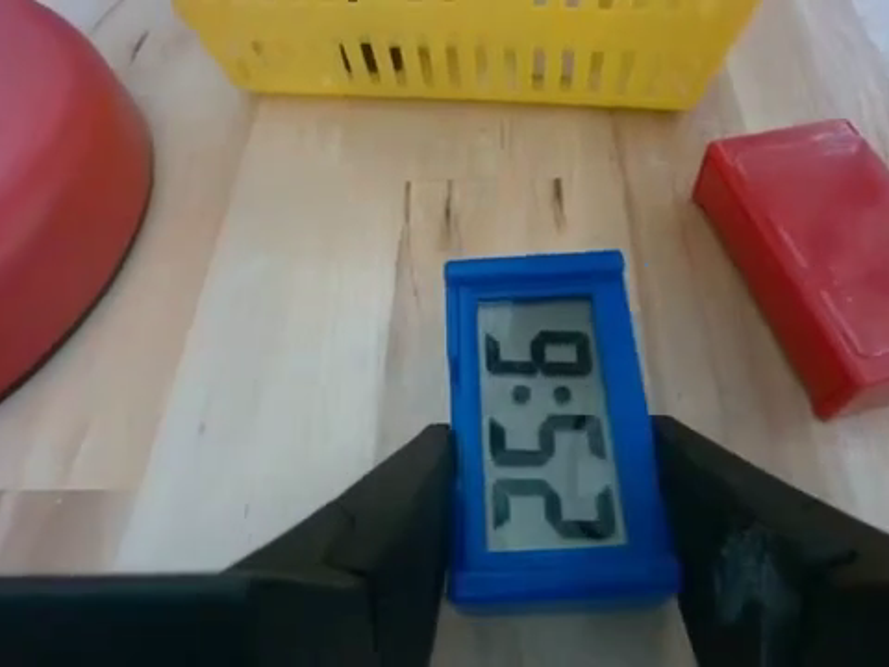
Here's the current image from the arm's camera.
How much approach distance remains between the fingertips and the red block seen at (852, 260)?
1.1 cm.
Would lining up on the red block seen at (852, 260) mean heading right?
A) No
B) Yes
B)
How far away does the blue clock seen at (556, 425) sit from the point where this was shot?
A) 10.0 cm
B) 5.3 cm
A)
